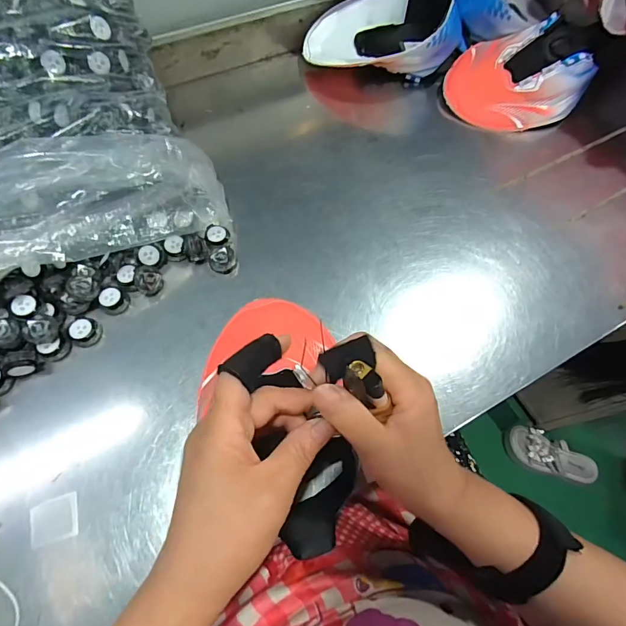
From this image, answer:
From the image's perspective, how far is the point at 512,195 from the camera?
1.580ft

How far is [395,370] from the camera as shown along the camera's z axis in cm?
24.8

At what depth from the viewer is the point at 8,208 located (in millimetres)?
347

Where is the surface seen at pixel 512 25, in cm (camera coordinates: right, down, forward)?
(26.8, -38.5, 53.4)

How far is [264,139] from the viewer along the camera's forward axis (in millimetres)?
503

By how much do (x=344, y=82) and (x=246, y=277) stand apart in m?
0.348

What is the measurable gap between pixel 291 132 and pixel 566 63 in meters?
0.347

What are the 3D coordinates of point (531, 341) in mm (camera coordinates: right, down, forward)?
(228, 30, 413)

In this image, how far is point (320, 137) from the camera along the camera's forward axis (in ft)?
1.669

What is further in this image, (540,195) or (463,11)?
(463,11)

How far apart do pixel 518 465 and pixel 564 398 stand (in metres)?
0.238

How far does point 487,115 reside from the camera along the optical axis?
0.519 m

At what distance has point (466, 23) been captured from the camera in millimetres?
545

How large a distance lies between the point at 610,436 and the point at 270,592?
1.170 metres

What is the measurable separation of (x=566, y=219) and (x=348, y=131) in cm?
28.8

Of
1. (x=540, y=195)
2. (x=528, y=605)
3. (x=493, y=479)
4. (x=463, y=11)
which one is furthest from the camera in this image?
(x=493, y=479)

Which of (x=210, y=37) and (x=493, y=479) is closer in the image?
(x=210, y=37)

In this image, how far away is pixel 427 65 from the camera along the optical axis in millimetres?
523

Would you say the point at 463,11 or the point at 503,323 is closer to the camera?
the point at 503,323

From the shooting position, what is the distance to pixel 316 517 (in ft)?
0.935

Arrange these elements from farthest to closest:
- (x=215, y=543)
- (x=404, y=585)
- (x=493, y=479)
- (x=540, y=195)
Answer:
(x=493, y=479), (x=540, y=195), (x=404, y=585), (x=215, y=543)

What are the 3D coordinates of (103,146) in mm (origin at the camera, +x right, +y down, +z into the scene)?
(-195, -155, 379)

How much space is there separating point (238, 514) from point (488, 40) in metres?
0.640
